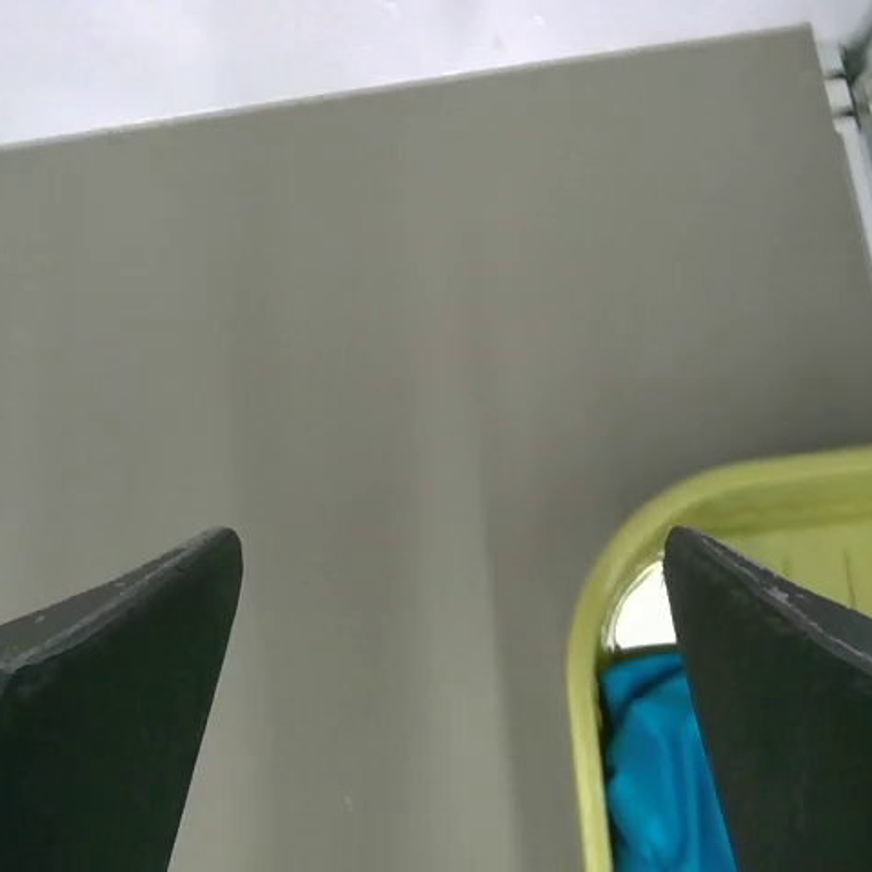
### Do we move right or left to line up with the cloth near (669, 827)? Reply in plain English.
To center on the cloth near (669, 827), the arm must translate right.

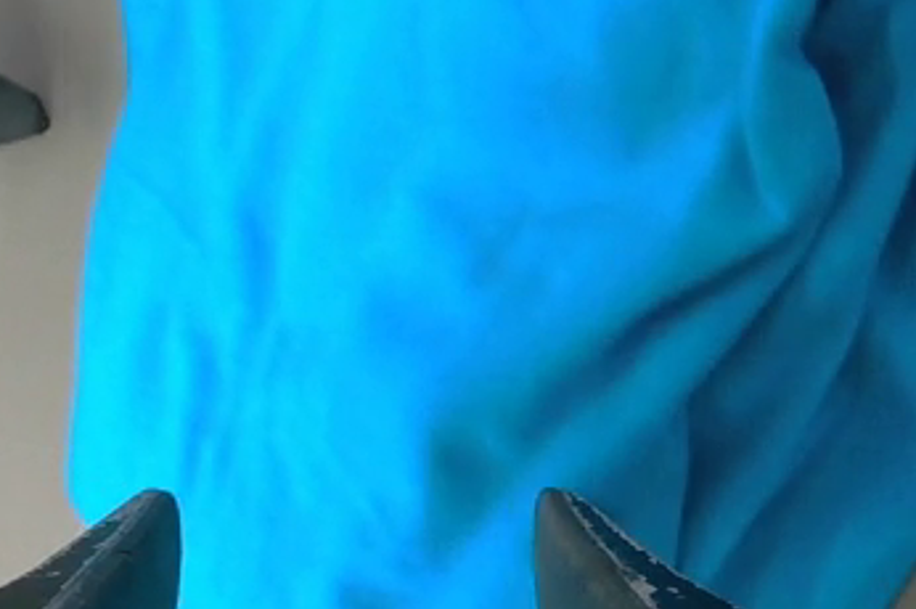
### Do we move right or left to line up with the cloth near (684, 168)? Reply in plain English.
To center on the cloth near (684, 168), the arm must translate right.

